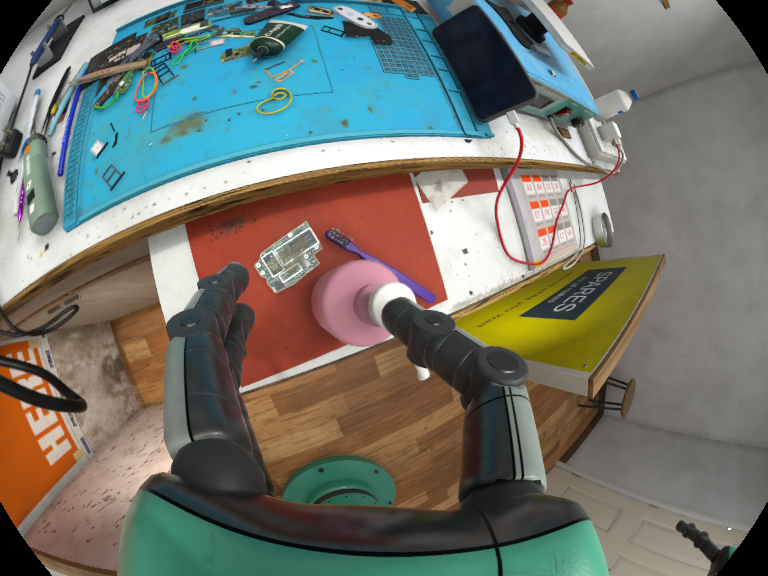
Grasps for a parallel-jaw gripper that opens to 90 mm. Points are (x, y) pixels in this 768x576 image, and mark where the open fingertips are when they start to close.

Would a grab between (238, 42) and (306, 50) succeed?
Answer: Yes

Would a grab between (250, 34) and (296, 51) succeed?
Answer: Yes

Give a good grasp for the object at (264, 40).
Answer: [[248, 37], [299, 47]]

